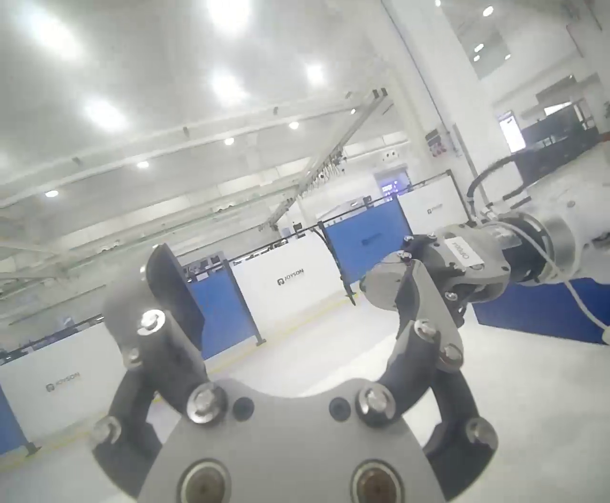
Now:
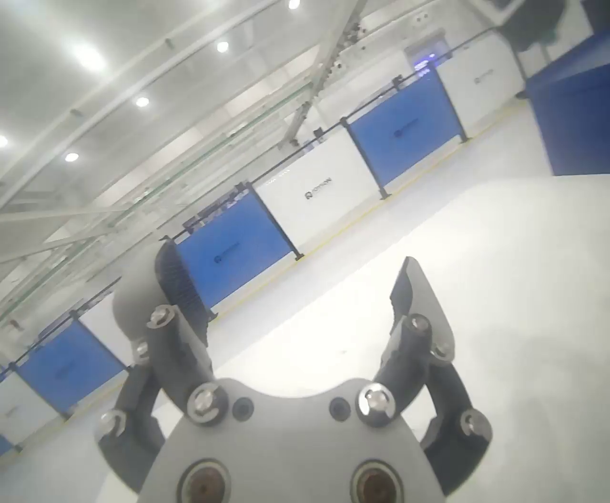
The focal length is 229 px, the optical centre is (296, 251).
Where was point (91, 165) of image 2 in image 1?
[70, 205]
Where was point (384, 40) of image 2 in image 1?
[359, 167]
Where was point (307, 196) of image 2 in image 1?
[279, 282]
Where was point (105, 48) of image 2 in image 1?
[125, 116]
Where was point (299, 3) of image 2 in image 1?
[298, 126]
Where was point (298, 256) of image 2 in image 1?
[260, 341]
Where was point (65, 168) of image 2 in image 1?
[41, 201]
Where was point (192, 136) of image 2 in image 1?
[181, 204]
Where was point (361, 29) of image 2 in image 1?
[343, 156]
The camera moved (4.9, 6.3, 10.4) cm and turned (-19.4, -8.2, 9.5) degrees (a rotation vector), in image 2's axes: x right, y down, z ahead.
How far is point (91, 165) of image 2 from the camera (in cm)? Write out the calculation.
Match in image 1: (70, 205)
Lens distortion: too large to triangulate
Depth by eye ≈ 452.7 cm
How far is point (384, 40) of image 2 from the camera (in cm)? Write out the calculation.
Match in image 1: (359, 167)
Lens distortion: too large to triangulate
Depth by eye ≈ 408.7 cm
